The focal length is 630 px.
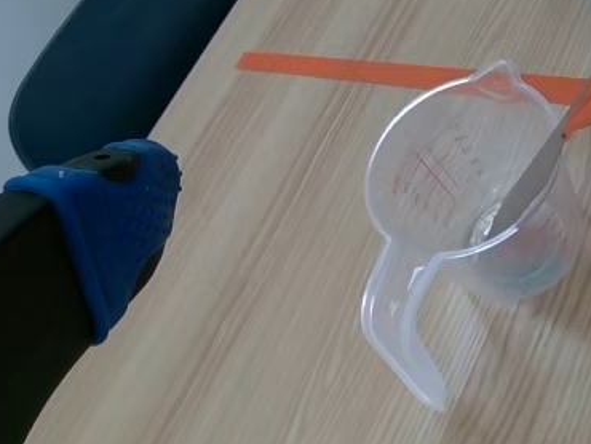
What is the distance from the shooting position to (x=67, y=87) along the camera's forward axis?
64.2 centimetres

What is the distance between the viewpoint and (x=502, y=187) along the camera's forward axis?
34.7 centimetres

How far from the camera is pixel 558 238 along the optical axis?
0.271m

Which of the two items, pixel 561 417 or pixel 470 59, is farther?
pixel 470 59

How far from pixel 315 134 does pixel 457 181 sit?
0.158 meters

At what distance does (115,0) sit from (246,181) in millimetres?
303

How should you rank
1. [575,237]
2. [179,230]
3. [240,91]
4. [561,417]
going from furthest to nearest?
[240,91] > [179,230] > [575,237] > [561,417]

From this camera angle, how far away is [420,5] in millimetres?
468

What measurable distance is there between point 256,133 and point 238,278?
12.8cm

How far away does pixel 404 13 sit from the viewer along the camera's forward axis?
0.473 metres

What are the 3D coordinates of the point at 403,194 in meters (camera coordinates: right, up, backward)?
(0.054, 0.014, -0.309)

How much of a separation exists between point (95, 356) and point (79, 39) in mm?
333

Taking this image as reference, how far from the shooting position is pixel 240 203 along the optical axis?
18.80 inches

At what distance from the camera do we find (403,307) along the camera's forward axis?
26.9cm

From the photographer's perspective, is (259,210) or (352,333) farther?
(259,210)

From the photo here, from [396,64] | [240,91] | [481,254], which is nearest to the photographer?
[481,254]

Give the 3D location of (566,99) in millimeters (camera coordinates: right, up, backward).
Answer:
(160, 72, -351)

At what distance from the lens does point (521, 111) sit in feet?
0.934

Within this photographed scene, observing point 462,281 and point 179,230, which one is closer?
point 462,281

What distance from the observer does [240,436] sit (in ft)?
1.245

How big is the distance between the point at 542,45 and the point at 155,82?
416mm

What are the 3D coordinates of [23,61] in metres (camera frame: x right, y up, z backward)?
(-0.572, 0.342, -1.376)

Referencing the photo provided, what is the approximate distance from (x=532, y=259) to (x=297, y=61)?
312 mm
